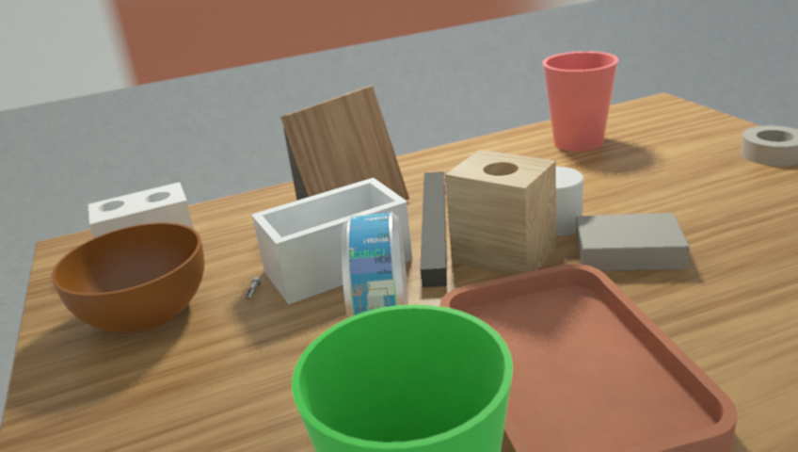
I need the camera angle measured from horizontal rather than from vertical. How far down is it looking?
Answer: 27 degrees
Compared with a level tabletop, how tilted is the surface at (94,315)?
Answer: 77 degrees
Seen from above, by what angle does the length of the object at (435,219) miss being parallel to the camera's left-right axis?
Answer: 87 degrees
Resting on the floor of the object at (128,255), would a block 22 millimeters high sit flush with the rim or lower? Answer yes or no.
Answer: yes
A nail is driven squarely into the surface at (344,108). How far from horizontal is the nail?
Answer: 19 degrees
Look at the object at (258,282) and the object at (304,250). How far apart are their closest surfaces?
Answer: 7 millimeters
